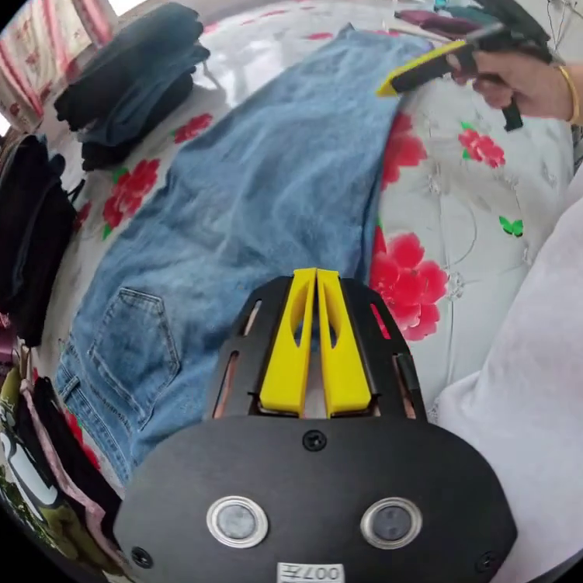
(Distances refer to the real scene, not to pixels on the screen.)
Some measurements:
**Question:** Checking: how far is point <201, 119> from point <161, 303>? Reply in plain English.
**Answer:** The distance of point <201, 119> from point <161, 303> is about 36.2 centimetres.

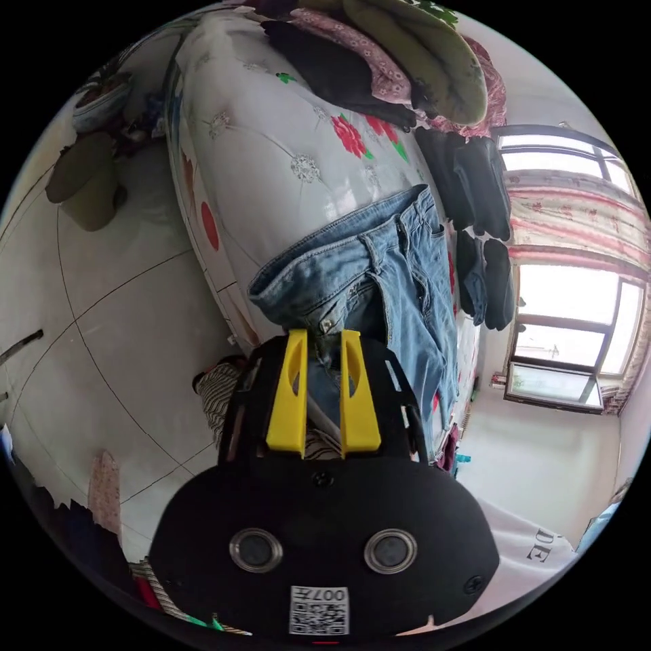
**Question:** Checking: how far is point <400, 220> from point <436, 281>? Reply in plain English.
**Answer:** The distance of point <400, 220> from point <436, 281> is about 22.3 centimetres.

